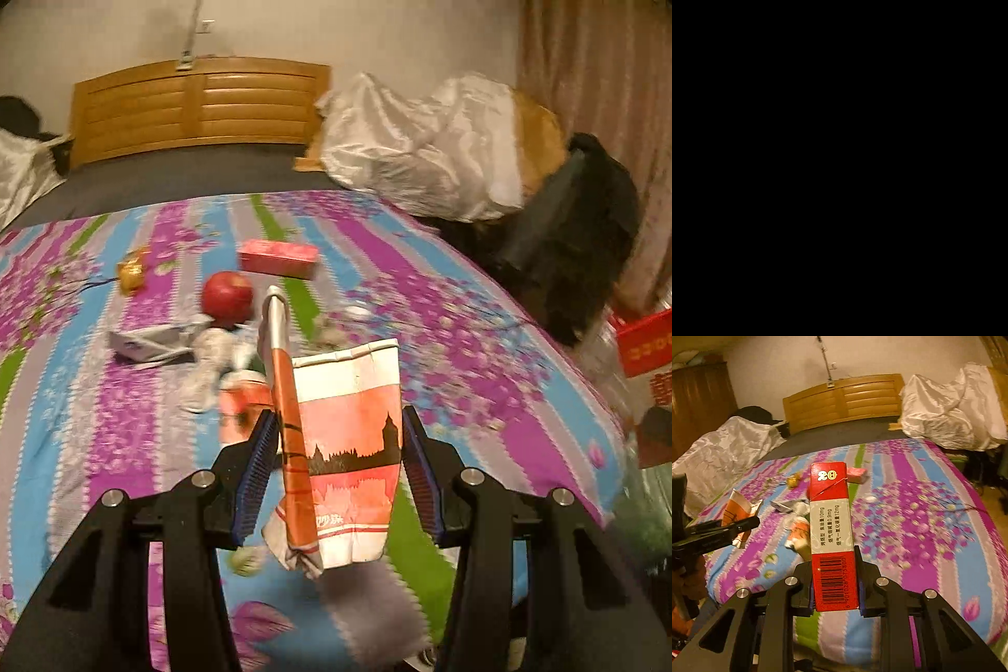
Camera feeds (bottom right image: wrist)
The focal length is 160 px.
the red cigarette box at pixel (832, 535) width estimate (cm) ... 2
